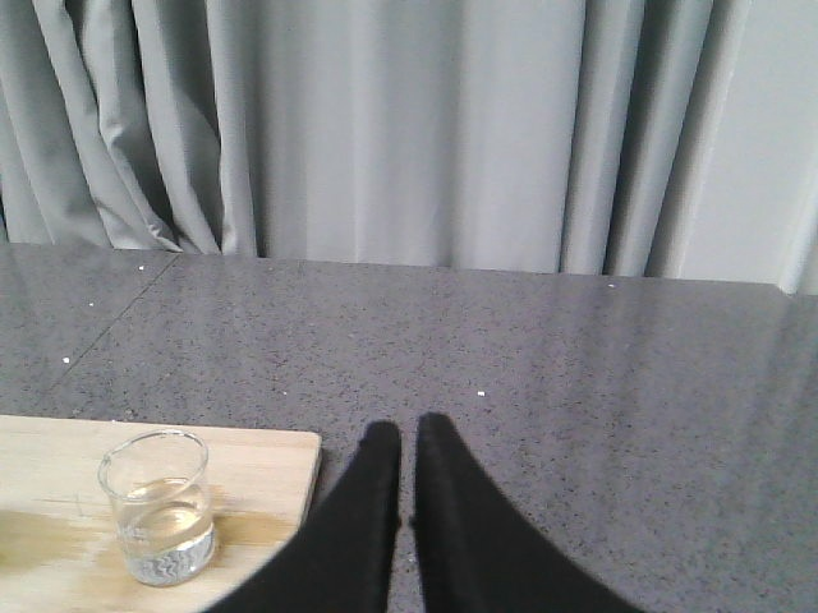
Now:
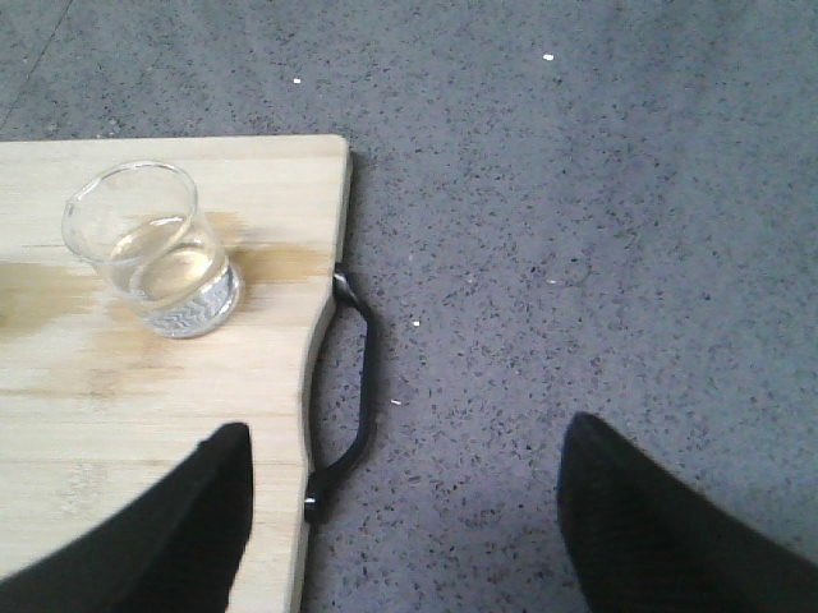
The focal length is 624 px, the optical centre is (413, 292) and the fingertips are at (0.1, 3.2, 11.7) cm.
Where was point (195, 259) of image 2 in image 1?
[184, 516]
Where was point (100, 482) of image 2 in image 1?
out of view
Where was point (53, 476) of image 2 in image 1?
out of view
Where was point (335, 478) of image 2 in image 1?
out of view
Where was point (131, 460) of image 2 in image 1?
out of view
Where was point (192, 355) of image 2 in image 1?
[163, 601]
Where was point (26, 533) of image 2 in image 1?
out of view
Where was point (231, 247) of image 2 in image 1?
[213, 512]
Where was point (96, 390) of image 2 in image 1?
out of view
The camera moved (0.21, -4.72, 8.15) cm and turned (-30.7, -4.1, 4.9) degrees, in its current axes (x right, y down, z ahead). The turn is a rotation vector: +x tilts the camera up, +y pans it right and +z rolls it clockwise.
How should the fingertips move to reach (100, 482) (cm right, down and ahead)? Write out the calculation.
Same point in image 1: out of view, so can't triangulate
Depth ≈ 23.9 cm
Right of the camera = (x - centre x) · depth / focal length = (100 - 413) · 23.9 / 624 = -12.0 cm
Down from the camera = (y - centre y) · depth / focal length = (482 - 292) · 23.9 / 624 = 7.3 cm
From the fingertips = (right, down, depth) - fingertips = (-12.0, 7.3, 23.9) - (0.1, 3.2, 11.7) = (-12.1, 4.1, 12.2) cm
Would closing now pinch that exact spot? no
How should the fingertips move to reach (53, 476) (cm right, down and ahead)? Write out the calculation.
Same point in image 1: out of view, so can't triangulate
Depth ≈ 24.2 cm
Right of the camera ≈ -13.8 cm
Down from the camera ≈ 7.1 cm
From the fingertips = (right, down, depth) - fingertips = (-13.8, 7.1, 24.2) - (0.1, 3.2, 11.7) = (-13.9, 3.9, 12.5) cm
Would closing now pinch that exact spot? no
